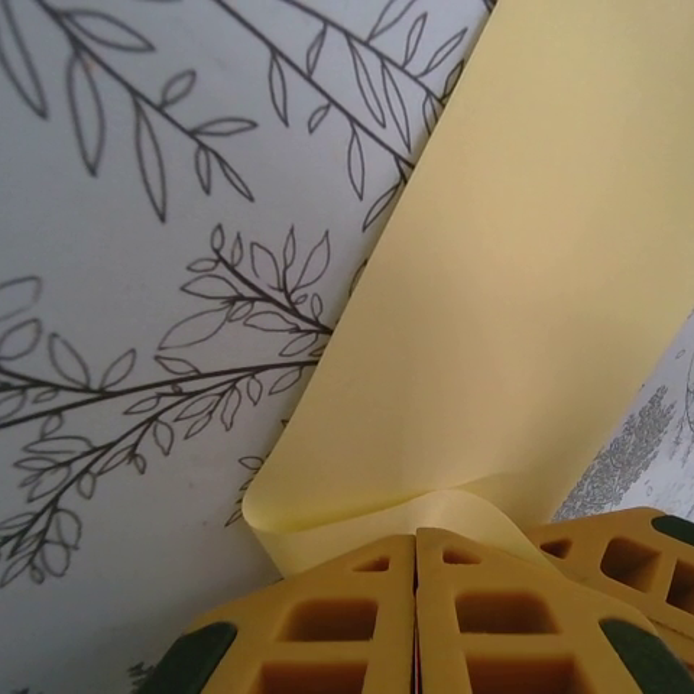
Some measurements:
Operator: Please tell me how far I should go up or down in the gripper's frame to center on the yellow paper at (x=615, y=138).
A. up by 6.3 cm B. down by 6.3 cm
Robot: A.
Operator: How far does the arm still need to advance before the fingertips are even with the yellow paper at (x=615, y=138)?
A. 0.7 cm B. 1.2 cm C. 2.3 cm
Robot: C.
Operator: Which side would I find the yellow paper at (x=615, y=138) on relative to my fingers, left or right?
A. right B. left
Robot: A.
